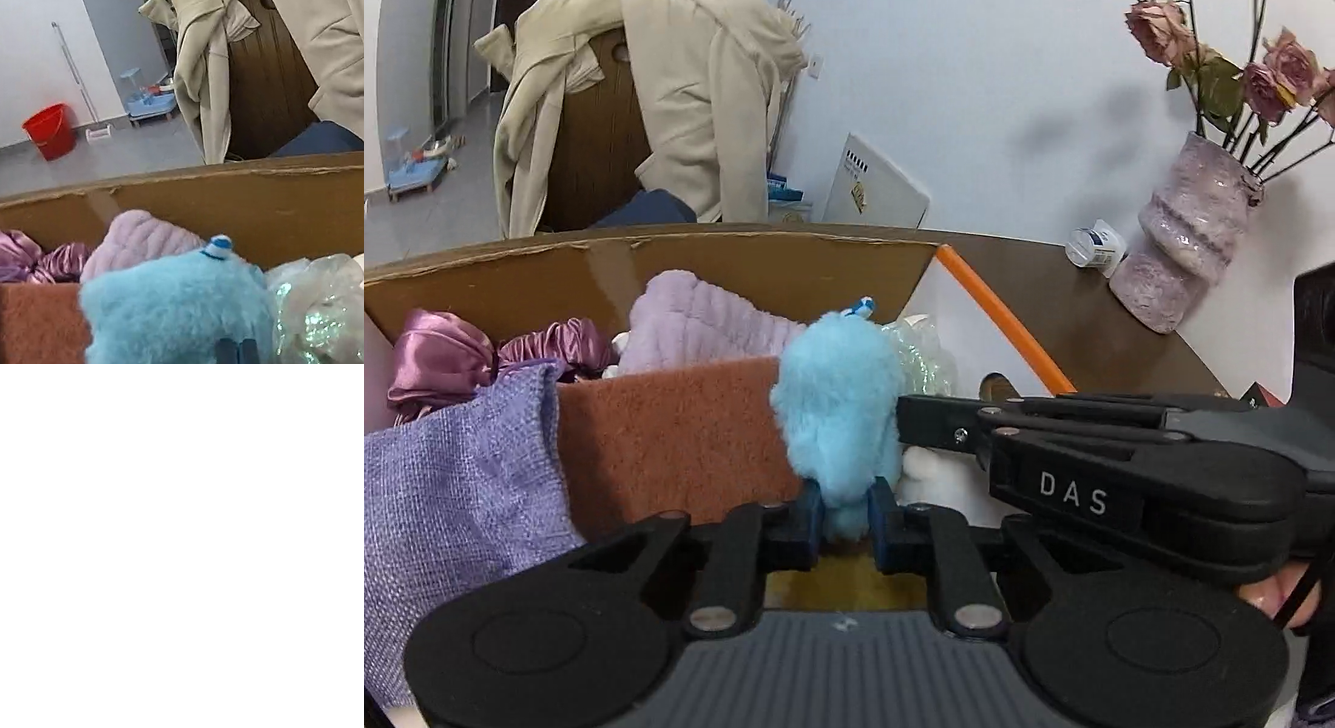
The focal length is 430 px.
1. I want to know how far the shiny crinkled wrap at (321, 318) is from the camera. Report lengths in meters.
The picture puts the shiny crinkled wrap at (321, 318) at a depth of 0.14 metres.
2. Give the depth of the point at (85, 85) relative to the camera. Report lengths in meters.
The point at (85, 85) appears at a camera distance of 2.72 metres.
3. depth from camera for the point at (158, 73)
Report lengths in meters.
The point at (158, 73) appears at a camera distance of 3.21 metres.
